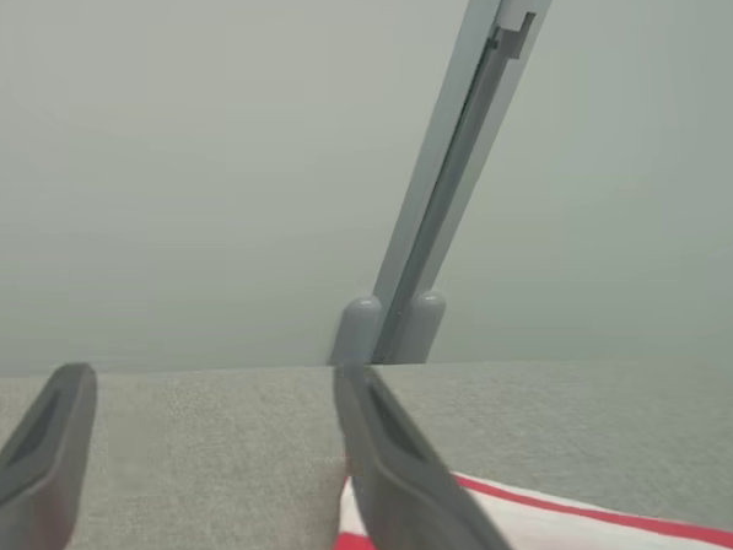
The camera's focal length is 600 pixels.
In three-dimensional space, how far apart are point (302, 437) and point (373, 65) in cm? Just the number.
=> 34.3
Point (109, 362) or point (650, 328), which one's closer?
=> point (109, 362)
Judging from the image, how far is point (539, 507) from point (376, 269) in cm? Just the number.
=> 39.6
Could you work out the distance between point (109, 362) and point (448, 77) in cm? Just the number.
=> 37.9
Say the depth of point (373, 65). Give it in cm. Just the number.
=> 49.5
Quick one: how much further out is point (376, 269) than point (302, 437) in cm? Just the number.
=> 37.0
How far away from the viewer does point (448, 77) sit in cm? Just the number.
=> 53.3
